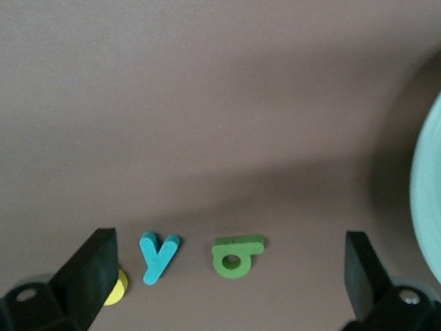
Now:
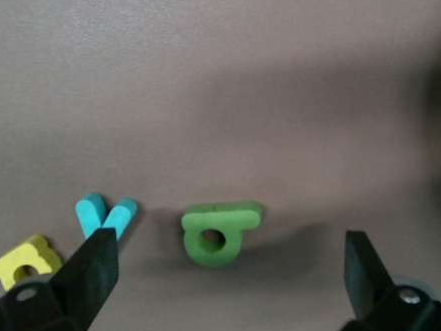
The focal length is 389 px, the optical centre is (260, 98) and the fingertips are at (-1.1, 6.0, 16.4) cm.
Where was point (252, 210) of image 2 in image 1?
[258, 241]
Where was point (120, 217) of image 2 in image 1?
[169, 249]
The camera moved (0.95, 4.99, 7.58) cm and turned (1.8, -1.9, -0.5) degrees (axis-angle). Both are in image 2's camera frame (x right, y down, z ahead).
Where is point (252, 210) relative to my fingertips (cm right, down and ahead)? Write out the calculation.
Same point in image 1: (258, 241)
Lens distortion: small
Corrected for the turn = (258, 241) rotated by (-1.8, 1.9, 0.5) degrees = (270, 255)
Disparity in y = 255 - 210 = 45 px
Pixels from centre = 255 - 98 = 157 px
Depth = (focal length * move down - pixels from centre * move ahead) / disparity = (389 * 4.99 - 157 * 7.58) / 45 = (1941.11 - 1190.06) / 45 = 751.05 / 45 = 16.7 cm
Right of the camera = (x - centre x) * depth / focal length = (252 - 260) * 16.7 / 389 = -0.3 cm
Down from the camera = (y - centre y) * depth / focal length = (210 - 98) * 16.7 / 389 = 4.8 cm
From the fingertips = (right, down, depth) - fingertips = (-0.3, 4.8, 16.7) - (-1.1, 6.0, 16.4) = (0.8, -1.2, 0.3) cm
If I closed now, would that point be between the fingertips? maybe
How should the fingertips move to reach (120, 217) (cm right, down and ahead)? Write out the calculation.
Same point in image 1: (169, 249)
Lens distortion: small
Corrected for the turn = (169, 249) rotated by (-1.8, 1.9, 0.5) degrees = (180, 261)
Disparity in x = 180 - 120 = 60 px
Pixels from centre = 180 - 260 = -80 px
Depth = (focal length * move right - pixels from centre * move ahead) / disparity = (389 * 0.95 - (-80) * 7.58) / 60 = (369.55 - (-606.4)) / 60 = 975.95 / 60 = 16.3 cm
Right of the camera = (x - centre x) * depth / focal length = (120 - 260) * 16.3 / 389 = -5.9 cm
Down from the camera = (y - centre y) * depth / focal length = (217 - 98) * 16.3 / 389 = 5.0 cm
From the fingertips = (right, down, depth) - fingertips = (-5.9, 5.0, 16.3) - (-1.1, 6.0, 16.4) = (-4.8, -1.0, -0.1) cm
If I closed now, would that point be between the fingertips? maybe
